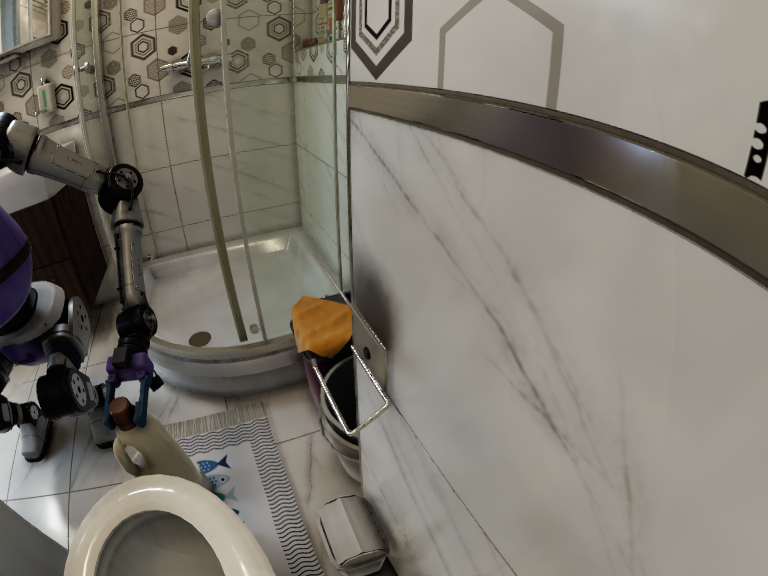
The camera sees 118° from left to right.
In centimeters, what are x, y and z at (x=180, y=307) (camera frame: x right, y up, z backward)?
(-85.7, -8.2, -140.4)

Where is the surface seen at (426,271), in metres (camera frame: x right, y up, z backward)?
(0.032, 0.012, -0.275)

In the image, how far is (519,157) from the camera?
165 mm

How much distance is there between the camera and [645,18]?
0.272 feet

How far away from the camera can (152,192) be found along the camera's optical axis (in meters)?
1.425

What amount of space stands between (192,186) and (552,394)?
172.4 cm

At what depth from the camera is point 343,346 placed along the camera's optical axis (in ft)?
2.947

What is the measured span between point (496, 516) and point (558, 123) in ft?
0.928

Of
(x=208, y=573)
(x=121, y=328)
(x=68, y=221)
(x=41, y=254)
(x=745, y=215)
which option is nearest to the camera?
(x=745, y=215)

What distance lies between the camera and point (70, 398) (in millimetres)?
663

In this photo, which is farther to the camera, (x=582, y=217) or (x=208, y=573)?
(x=208, y=573)

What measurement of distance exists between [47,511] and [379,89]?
136.7 centimetres

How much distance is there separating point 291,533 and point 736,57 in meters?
1.033

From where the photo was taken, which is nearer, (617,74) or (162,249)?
(617,74)

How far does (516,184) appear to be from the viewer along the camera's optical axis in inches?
6.75

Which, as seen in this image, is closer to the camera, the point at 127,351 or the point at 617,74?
the point at 617,74

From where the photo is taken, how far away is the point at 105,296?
1.525 m

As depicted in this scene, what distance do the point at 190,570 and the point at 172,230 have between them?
149.7 centimetres

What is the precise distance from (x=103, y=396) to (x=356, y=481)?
0.839m

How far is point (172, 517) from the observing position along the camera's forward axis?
0.473m

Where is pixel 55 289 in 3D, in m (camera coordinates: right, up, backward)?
(-0.967, -0.004, -0.793)

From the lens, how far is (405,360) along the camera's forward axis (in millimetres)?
351

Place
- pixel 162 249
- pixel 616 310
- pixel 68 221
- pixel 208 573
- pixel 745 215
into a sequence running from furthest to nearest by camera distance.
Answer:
pixel 162 249
pixel 68 221
pixel 208 573
pixel 616 310
pixel 745 215
